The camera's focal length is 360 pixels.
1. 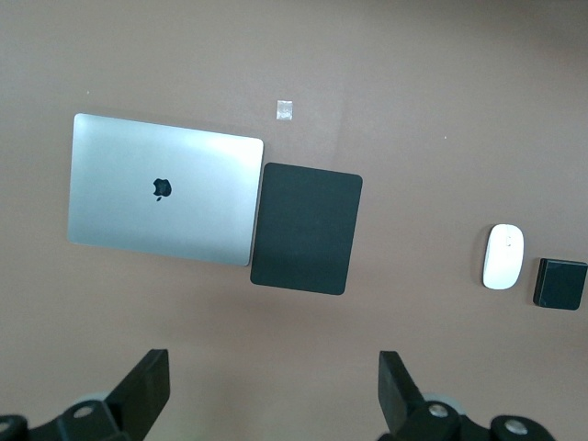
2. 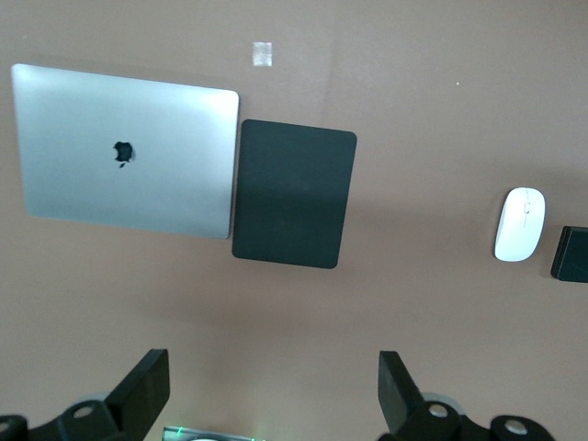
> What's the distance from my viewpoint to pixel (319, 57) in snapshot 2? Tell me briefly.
Roughly 47cm from the viewpoint.
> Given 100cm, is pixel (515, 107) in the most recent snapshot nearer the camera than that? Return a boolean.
true
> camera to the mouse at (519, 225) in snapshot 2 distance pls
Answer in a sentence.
It's roughly 51cm from the lens.
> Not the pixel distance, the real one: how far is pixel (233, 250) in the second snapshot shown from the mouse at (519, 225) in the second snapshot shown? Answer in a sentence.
It's about 42cm.
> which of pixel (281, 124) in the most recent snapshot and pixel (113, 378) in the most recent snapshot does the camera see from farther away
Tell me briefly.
Farther: pixel (113, 378) in the most recent snapshot
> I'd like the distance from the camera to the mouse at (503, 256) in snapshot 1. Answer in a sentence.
That's 58cm.
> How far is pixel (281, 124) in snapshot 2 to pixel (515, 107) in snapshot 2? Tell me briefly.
Just about 32cm.
